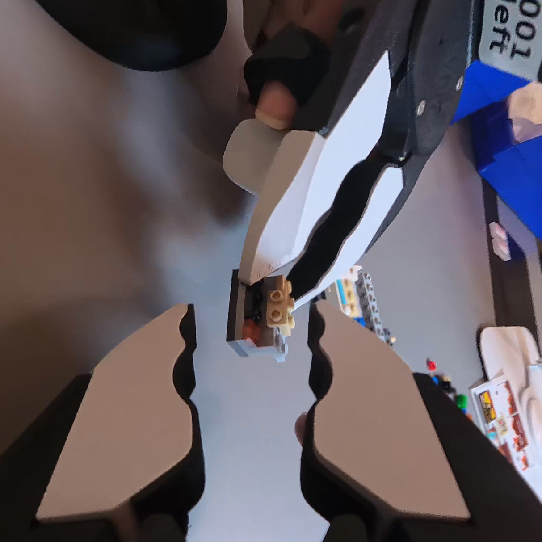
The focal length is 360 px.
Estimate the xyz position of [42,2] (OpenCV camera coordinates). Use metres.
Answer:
(-0.106, -0.120, 0.184)

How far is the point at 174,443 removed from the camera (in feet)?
0.223

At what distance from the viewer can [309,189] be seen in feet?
0.435

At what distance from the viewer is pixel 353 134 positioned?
142 mm

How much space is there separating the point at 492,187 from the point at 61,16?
56.7 centimetres

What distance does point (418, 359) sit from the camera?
0.291 m

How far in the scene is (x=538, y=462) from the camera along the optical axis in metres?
0.359

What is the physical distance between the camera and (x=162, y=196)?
0.622 feet

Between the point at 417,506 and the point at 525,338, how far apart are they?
490 millimetres

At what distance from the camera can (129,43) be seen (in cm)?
19.7

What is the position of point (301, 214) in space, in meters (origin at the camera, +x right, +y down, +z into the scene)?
(0.010, -0.018, 0.134)

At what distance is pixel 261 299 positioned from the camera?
0.466 ft

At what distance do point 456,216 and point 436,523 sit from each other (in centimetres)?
44.1

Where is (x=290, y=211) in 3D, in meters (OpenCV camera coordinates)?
(0.007, -0.019, 0.133)

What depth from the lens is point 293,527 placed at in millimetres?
163
